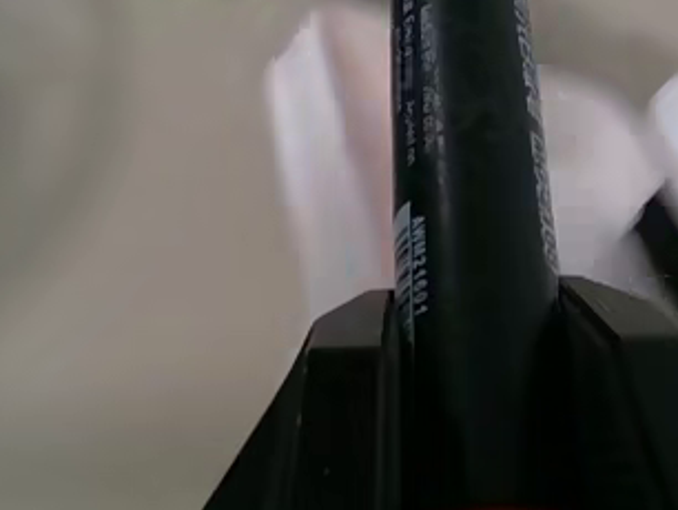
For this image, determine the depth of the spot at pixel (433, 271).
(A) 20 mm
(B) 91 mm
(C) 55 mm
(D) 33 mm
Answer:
(B)
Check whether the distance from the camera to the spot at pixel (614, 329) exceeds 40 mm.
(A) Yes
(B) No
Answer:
(A)
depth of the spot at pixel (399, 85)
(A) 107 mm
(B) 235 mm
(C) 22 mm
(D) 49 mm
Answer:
(A)
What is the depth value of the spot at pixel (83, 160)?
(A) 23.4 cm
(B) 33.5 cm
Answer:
(A)
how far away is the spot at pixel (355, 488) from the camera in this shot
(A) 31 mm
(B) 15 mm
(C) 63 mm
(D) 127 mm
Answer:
(C)
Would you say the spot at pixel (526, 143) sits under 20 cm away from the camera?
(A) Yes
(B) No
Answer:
(A)
